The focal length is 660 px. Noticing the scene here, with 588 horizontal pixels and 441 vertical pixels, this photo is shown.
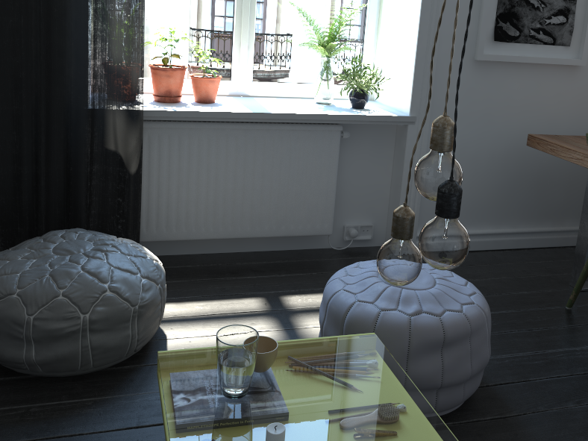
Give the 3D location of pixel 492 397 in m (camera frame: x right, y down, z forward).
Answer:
(0.70, 0.62, 2.37)

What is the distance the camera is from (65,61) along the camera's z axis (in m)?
2.74

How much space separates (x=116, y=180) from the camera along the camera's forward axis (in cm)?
296

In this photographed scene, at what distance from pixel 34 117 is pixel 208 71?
0.86 metres

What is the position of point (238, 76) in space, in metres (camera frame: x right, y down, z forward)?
(-0.30, -0.79, 3.54)

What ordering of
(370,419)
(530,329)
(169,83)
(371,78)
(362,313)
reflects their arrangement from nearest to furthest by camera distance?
(362,313)
(530,329)
(169,83)
(371,78)
(370,419)

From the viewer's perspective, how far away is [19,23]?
8.60ft

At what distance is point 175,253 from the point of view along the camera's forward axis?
3401mm

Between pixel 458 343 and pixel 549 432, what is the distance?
1.39 feet

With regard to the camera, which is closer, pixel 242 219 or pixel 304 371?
pixel 242 219

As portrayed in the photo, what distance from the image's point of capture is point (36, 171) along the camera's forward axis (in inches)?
112

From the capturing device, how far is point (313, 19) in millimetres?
3560

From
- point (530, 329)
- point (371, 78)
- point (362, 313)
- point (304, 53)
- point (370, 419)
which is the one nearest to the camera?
point (362, 313)

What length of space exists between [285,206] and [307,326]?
80 cm

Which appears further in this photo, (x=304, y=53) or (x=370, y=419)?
(x=370, y=419)

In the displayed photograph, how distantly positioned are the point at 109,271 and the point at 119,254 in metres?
0.12

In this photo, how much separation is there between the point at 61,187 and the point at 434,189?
7.54 feet

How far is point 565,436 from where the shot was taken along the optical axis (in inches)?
85.7

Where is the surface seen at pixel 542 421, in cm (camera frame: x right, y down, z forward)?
(83, 66, 225)

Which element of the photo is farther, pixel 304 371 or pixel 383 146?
pixel 304 371

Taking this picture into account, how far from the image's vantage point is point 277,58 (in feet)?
11.7

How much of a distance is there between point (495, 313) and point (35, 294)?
1923 millimetres

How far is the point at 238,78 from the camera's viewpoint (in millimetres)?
3549
